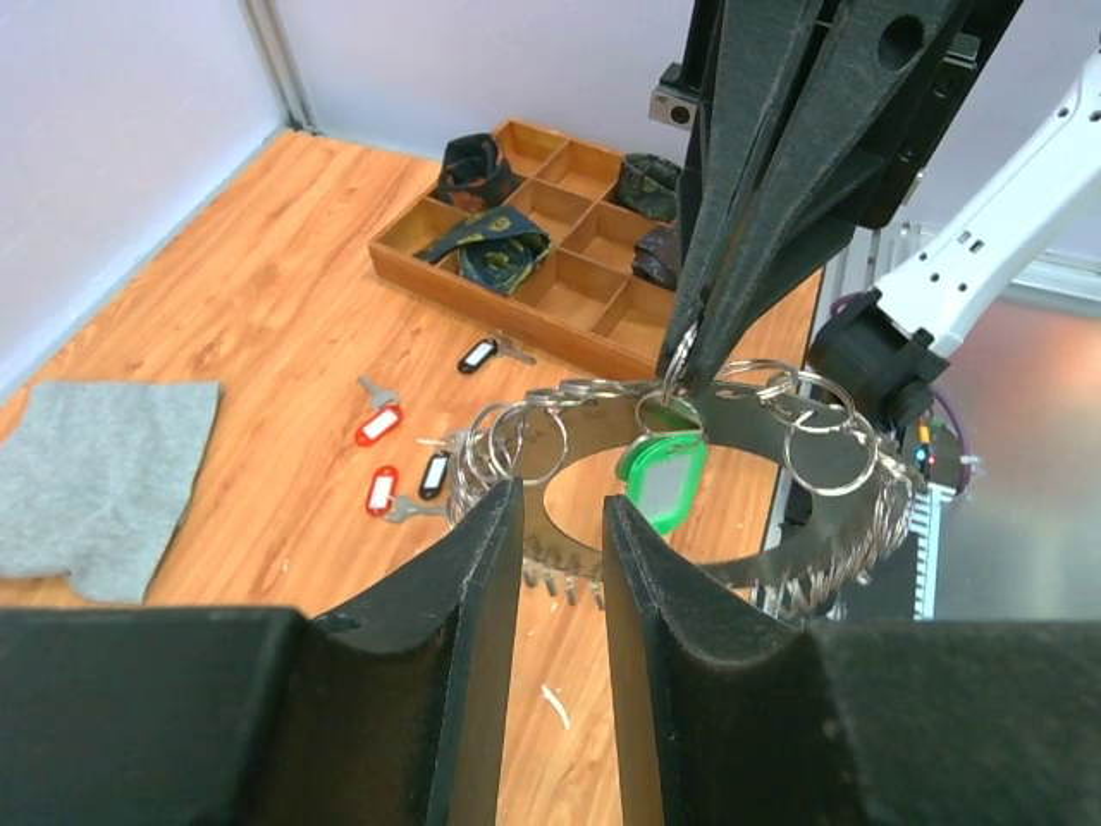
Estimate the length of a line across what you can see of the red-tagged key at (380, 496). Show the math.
True size: about 4.5 cm
Edge pixels: (375, 516), (389, 466)
Size in the image = sqrt((389 - 375)^2 + (516 - 466)^2) = 52 px
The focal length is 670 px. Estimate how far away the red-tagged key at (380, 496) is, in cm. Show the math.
Depth = focal length * true size / size in the image = 670 * 4.5 / 52 = 58.0 cm
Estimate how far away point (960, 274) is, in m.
0.436
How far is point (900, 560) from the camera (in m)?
0.525
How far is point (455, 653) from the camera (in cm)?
6.9
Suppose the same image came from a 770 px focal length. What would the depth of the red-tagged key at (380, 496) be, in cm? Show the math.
Depth = focal length * true size / size in the image = 770 * 4.5 / 52 = 66.6 cm
